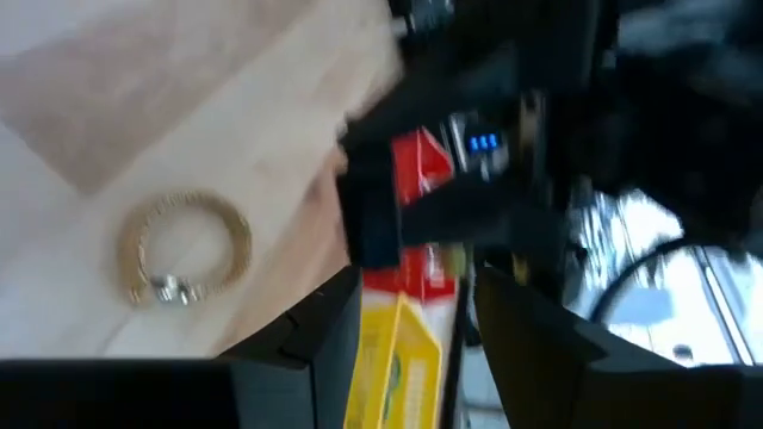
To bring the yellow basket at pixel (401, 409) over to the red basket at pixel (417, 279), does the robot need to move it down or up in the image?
up
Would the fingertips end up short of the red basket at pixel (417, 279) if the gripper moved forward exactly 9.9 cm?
yes
